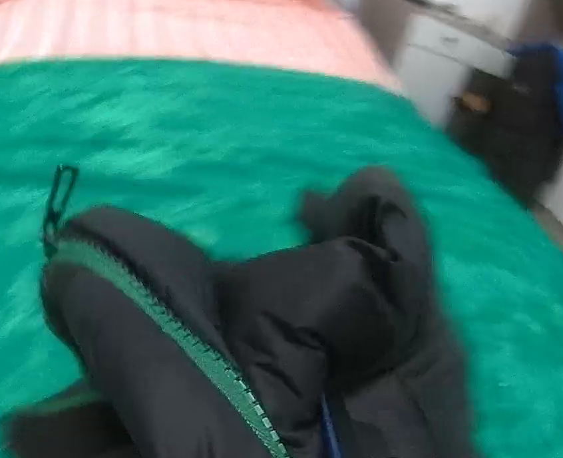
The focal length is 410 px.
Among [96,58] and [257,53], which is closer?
[96,58]

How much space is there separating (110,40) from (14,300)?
2.968 feet

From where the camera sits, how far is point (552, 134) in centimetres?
174.2

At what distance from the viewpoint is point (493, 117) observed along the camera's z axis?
179.2cm

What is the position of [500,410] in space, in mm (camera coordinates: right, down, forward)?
(246, 192, 377)

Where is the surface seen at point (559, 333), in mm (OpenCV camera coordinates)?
(419, 141, 502)

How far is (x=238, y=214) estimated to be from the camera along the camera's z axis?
52.7 cm

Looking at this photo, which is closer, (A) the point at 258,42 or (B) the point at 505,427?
(B) the point at 505,427

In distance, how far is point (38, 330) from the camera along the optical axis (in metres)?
0.324

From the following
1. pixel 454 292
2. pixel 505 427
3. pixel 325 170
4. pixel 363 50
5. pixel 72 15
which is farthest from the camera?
pixel 363 50

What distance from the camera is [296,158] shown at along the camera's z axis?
67.9 cm

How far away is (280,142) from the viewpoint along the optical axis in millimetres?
716

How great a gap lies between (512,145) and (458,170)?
3.699 ft

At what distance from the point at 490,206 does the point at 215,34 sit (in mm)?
921

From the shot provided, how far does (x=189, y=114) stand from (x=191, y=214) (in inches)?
11.81

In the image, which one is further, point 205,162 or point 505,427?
point 205,162

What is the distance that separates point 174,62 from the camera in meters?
0.941

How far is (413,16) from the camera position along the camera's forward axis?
5.203ft

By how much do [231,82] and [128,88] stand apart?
9.55 inches

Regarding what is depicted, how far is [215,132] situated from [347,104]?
0.428 meters

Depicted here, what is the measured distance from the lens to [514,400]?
1.281 feet

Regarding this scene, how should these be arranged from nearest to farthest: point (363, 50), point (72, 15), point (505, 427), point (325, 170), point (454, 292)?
point (505, 427) → point (454, 292) → point (325, 170) → point (72, 15) → point (363, 50)

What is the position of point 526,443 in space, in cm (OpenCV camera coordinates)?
(27.3, 22.4, 34.9)
